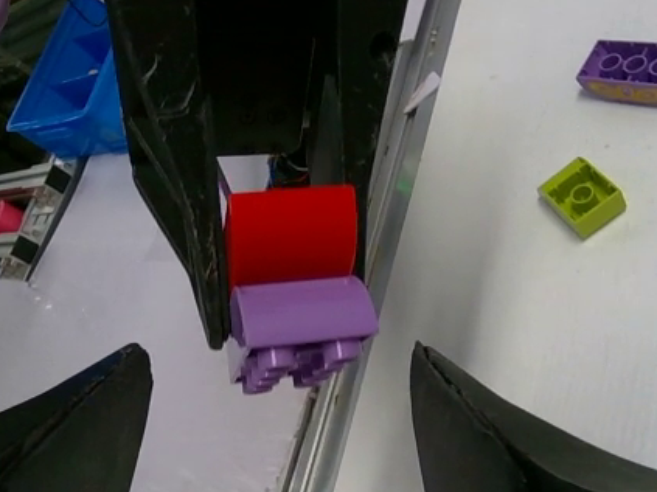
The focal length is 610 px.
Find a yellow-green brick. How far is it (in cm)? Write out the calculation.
Position in the image: (580, 194)
Edge pixels: (561, 171), (608, 223)
Apparent span = sqrt((608 - 561)**2 + (223 - 171)**2) = 70 px
Real span ~ 4.3 cm
Distance = focal length * real span / apparent span = 610 * 4.3 / 70 = 37.5 cm
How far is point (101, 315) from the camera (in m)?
0.656
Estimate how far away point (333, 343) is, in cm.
14.8
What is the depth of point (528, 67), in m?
0.456
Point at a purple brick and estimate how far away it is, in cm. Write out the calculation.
Position in the image: (632, 72)
Edge pixels: (635, 103), (639, 43)
Apparent span = sqrt((639 - 635)**2 + (103 - 43)**2) = 60 px
Real span ~ 3.9 cm
Distance = focal length * real span / apparent span = 610 * 3.9 / 60 = 39.6 cm
